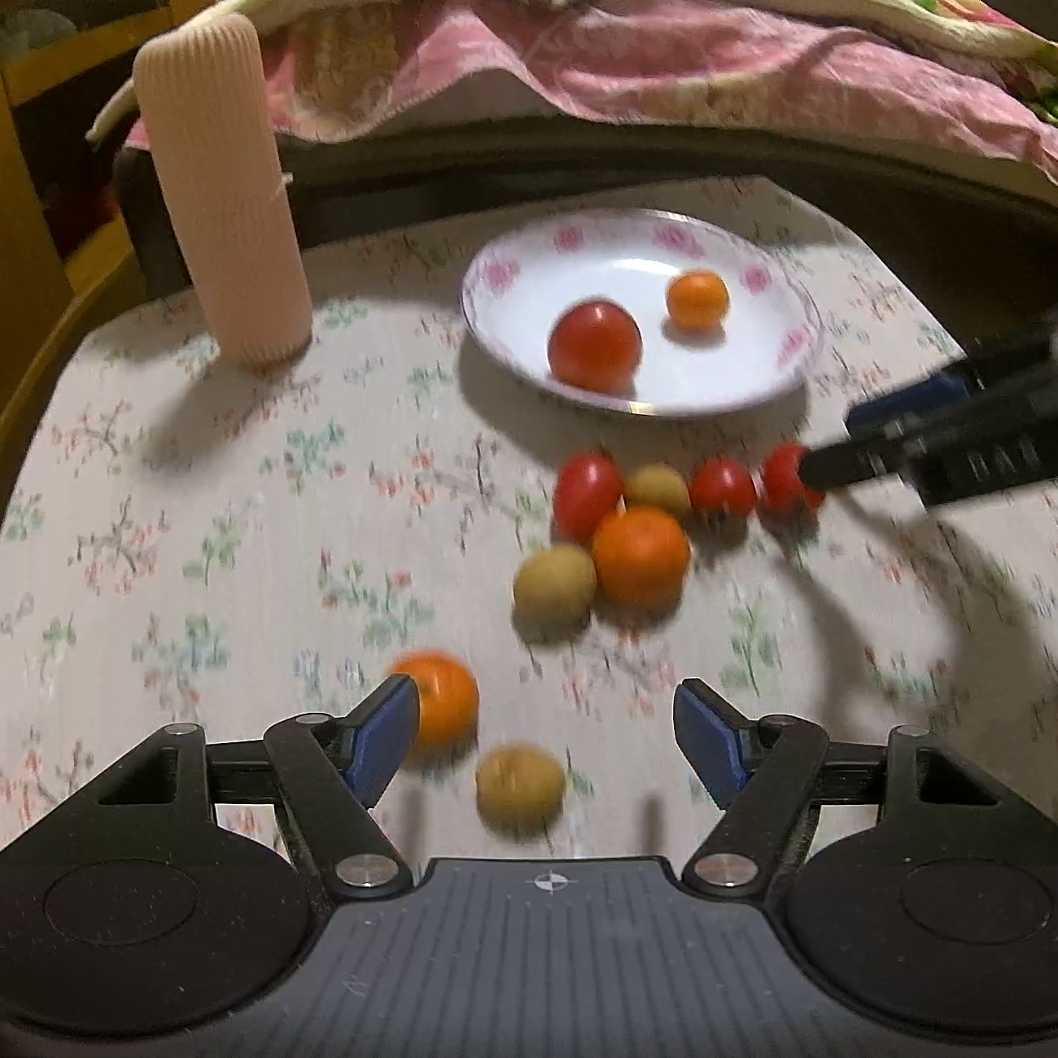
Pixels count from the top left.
- Relative to the mandarin at <440, 697>, how far left/right, up/down and forward/back is the small longan-like brown fruit at <522, 786>, using the camera's directions?
- right by 2.5 cm, down by 2.4 cm and back by 1.1 cm
- Is the small longan-like brown fruit at <522, 786> skinnier than 1 cm? Yes or no?
- no
